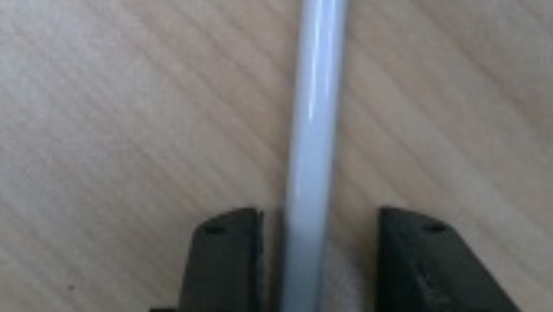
### What's the z-distance of point x=385, y=261 from the camera, in millimeters? No need to be exact.
87

### the camera and point x=362, y=229 less than 200 mm apart? Reply YES or NO.
YES

### Depth estimate for the single white chopstick at x=320, y=24, please. Measure in millimeters. No need to be exact.
97

### what depth is point x=11, y=50 at
Measure in millimeters. No need to be exact.
98

### Taking depth into account, what's the distance between point x=346, y=108 and the single white chopstick at x=320, y=24, in millimeters? No need to be exact.
13

### is point x=73, y=209 further away than 80 mm from cam
Reply YES or NO.
YES

